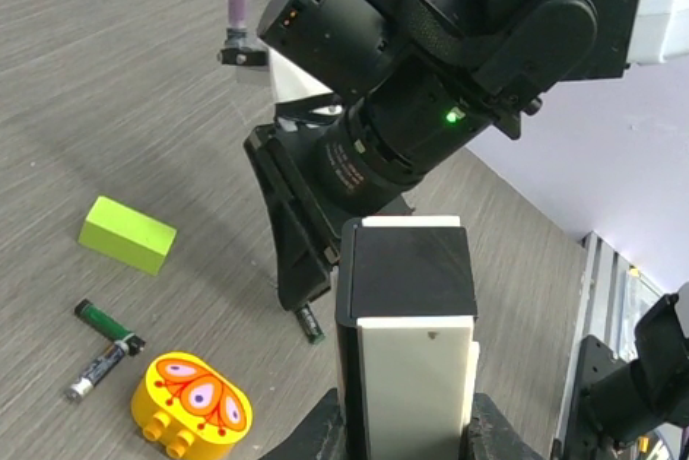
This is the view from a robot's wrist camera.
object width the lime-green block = 32mm
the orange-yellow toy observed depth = 340mm
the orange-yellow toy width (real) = 59mm
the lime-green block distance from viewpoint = 387mm
